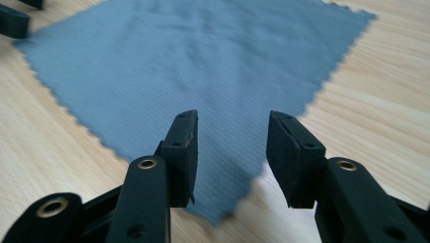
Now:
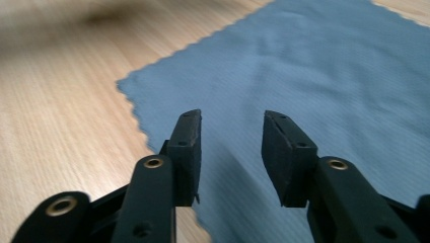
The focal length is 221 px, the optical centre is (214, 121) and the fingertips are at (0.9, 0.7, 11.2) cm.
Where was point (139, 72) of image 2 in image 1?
[37, 34]
